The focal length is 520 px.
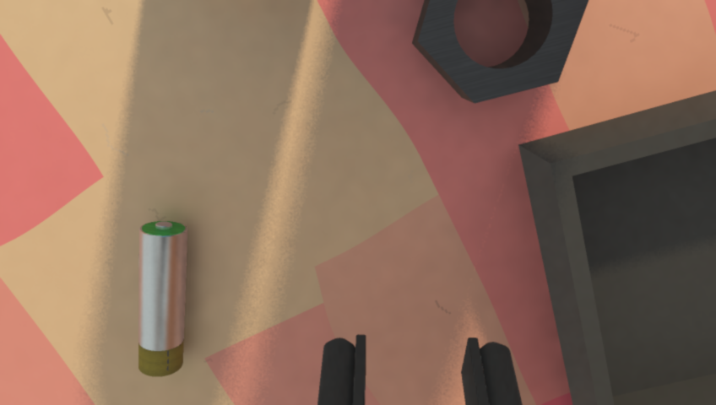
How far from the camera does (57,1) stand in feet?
0.50

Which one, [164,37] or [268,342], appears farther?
[268,342]

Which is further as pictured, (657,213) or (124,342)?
(124,342)

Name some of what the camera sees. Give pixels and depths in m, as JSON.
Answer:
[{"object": "nut", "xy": [521, 67], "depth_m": 0.134}, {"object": "battery", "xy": [161, 297], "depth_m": 0.162}]

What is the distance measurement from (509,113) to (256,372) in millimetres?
124

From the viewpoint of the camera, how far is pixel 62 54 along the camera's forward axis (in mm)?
156

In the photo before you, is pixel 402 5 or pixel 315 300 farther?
pixel 315 300

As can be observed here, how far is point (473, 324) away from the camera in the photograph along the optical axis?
0.581ft

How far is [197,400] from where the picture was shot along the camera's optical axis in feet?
0.62

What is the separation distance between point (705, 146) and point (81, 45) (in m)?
0.19

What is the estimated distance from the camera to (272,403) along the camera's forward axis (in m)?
0.19

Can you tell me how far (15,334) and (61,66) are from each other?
0.10 meters

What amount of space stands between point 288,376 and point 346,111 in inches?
3.80

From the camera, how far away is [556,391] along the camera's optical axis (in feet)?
0.60

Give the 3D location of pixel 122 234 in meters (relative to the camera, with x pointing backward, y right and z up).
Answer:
(-0.171, -0.078, -0.011)

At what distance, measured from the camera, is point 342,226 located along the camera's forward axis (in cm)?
16.9

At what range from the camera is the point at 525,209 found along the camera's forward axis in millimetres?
166

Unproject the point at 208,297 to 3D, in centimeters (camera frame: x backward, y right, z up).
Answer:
(-17.7, -5.1, -3.3)
